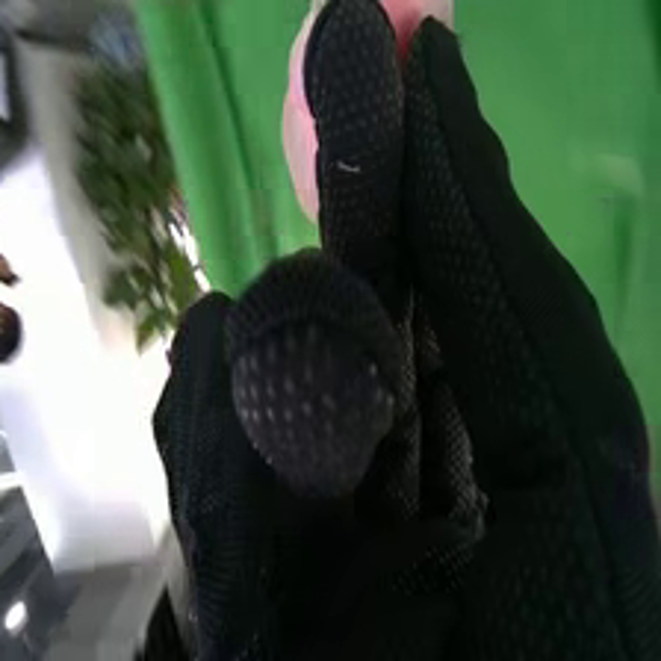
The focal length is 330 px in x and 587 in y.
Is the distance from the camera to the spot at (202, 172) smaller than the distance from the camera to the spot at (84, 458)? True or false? True
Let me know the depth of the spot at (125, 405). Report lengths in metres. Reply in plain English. As far as I can tell, the spot at (125, 405) is 2.6 metres from the camera.
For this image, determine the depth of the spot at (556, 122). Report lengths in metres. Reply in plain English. The spot at (556, 122) appears at a camera distance of 1.1 metres.
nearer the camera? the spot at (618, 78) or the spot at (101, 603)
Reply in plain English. For the spot at (618, 78) versus the spot at (101, 603), closer to the camera is the spot at (618, 78).
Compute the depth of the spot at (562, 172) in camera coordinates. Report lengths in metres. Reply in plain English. From the lens, the spot at (562, 172) is about 1.1 metres away.
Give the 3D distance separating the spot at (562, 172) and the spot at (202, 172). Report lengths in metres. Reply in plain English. The straight-line distance between the spot at (562, 172) and the spot at (202, 172) is 1.3 metres.
